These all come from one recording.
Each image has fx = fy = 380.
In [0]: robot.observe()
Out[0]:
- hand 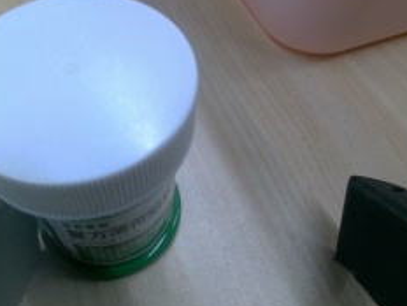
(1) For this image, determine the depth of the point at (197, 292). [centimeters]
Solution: 9.6
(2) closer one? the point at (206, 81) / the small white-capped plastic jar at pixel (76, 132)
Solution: small white-capped plastic jar at pixel (76, 132)
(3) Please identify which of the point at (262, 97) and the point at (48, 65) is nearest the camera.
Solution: point at (48, 65)
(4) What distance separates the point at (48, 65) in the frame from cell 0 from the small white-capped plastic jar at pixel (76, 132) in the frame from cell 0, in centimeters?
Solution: 1.5
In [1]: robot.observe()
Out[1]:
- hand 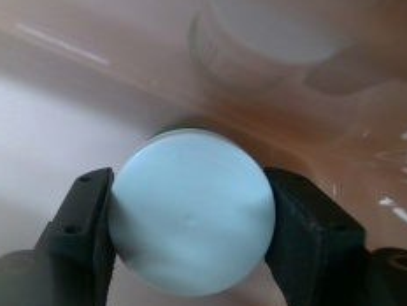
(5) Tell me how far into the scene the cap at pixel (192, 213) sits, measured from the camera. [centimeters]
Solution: 8.8
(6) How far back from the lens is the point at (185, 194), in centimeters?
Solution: 8.8
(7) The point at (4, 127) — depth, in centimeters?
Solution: 14.2
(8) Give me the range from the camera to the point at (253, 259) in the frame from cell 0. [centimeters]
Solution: 10.2
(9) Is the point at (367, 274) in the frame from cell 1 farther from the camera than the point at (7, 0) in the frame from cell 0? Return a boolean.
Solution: false
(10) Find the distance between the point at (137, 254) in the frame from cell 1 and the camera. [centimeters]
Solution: 8.8
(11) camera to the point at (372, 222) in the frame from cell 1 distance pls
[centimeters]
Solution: 16.0
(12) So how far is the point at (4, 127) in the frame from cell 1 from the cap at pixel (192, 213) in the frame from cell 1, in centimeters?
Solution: 9.6
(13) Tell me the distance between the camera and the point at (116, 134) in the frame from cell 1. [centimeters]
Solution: 14.7
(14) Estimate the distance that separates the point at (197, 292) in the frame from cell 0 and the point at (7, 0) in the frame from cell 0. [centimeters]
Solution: 13.5
